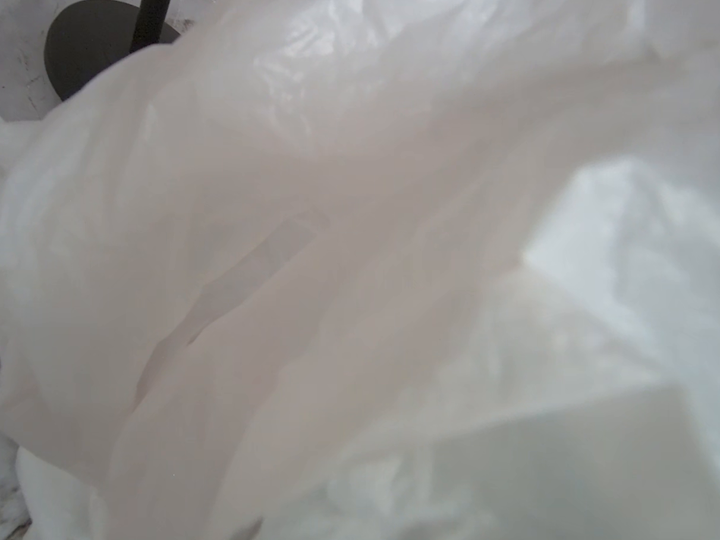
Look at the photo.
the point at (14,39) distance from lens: 0.237m.
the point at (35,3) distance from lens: 0.253m.
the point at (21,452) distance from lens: 0.172m.
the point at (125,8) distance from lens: 0.281m.
